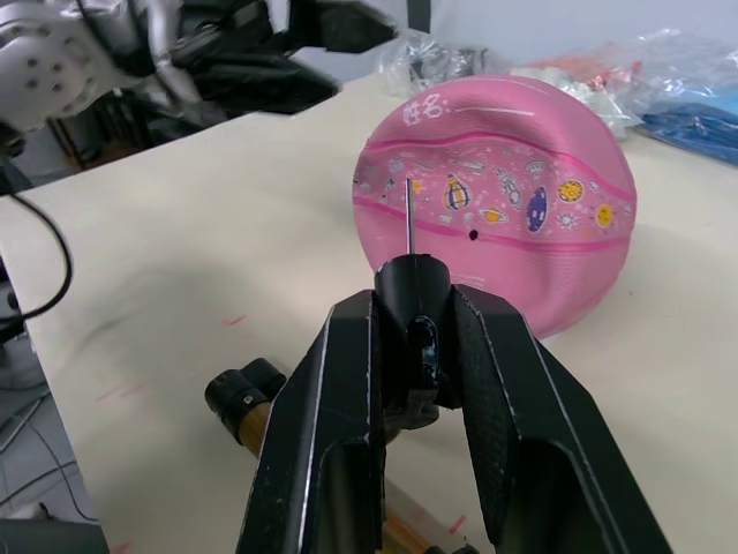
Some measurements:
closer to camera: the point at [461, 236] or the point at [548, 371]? the point at [548, 371]
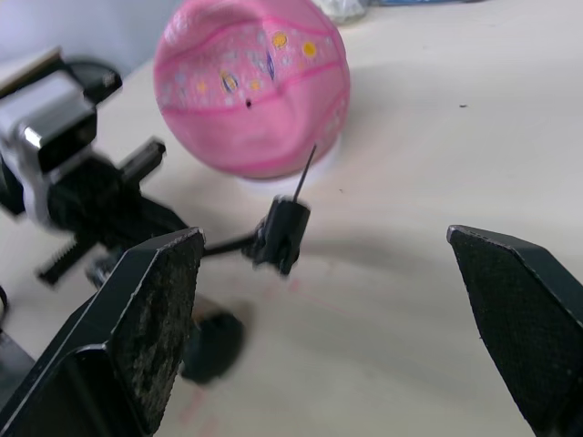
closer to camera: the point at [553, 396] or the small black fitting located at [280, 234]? the point at [553, 396]
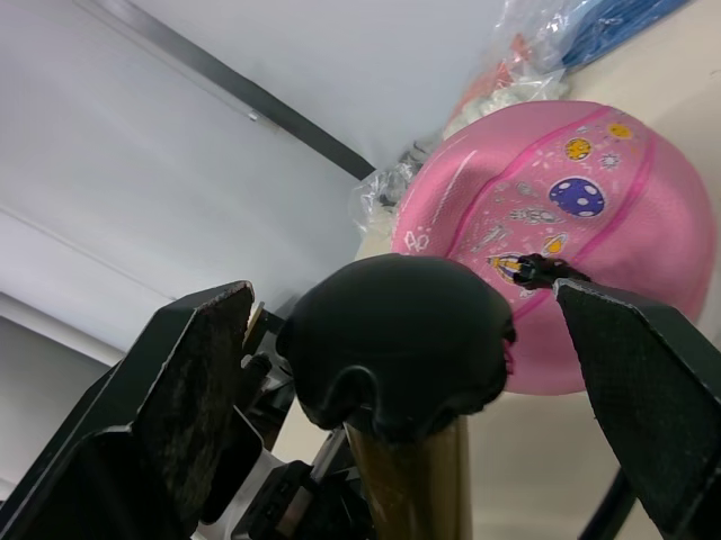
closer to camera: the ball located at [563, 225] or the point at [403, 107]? the ball located at [563, 225]
